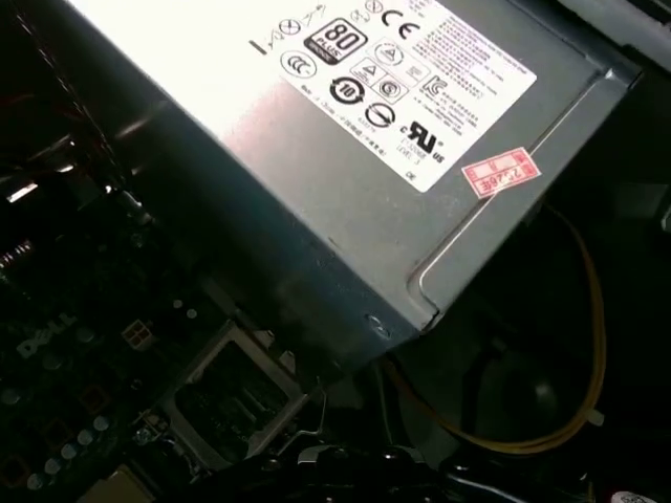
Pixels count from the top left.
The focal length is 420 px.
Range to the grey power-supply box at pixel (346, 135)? 7.8 cm
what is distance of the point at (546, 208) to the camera 15.6 cm
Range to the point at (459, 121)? 8.2 cm
